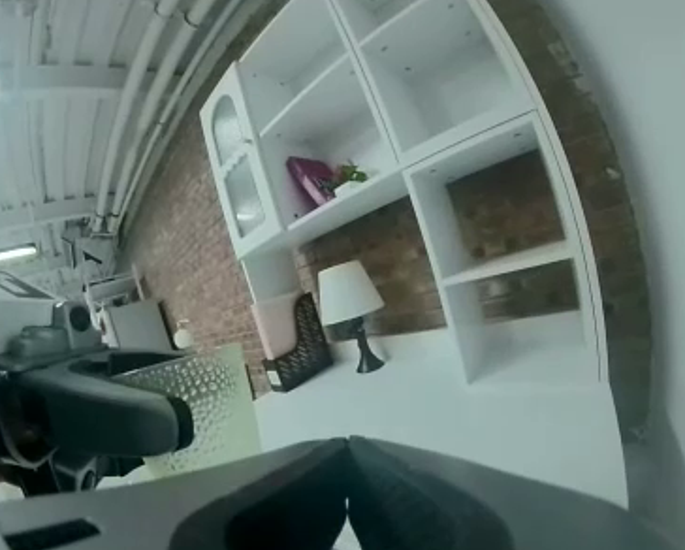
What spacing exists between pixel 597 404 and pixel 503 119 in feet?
1.686

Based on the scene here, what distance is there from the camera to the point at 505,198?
2.364ft

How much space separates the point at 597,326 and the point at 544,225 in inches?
14.58

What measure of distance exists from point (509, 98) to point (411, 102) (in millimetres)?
251

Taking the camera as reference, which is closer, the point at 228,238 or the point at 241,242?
the point at 241,242

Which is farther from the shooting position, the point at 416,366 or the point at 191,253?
the point at 191,253

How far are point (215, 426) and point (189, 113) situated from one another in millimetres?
2209

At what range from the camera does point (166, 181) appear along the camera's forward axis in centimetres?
208.0

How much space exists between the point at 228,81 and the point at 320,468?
1.150 m

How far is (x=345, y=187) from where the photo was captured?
0.835 meters

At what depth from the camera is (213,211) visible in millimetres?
1681

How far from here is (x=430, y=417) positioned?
51.7 cm

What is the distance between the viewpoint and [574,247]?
40.1 cm

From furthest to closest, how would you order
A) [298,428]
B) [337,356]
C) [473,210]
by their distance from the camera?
[337,356], [473,210], [298,428]

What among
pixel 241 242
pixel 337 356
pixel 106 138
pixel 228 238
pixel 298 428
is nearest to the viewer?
pixel 298 428

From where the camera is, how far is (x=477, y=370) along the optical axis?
61.0 centimetres

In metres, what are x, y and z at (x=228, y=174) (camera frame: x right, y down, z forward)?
(-0.408, -0.366, 0.970)

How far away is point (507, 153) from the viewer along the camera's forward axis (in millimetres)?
574

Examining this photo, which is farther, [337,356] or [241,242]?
[337,356]

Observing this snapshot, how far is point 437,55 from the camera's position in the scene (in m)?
0.650

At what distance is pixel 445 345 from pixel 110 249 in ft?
13.907

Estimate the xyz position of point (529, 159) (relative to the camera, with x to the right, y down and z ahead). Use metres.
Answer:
(0.498, -0.320, 0.659)

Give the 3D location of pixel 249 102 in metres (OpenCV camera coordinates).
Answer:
(-0.305, -0.569, 0.849)
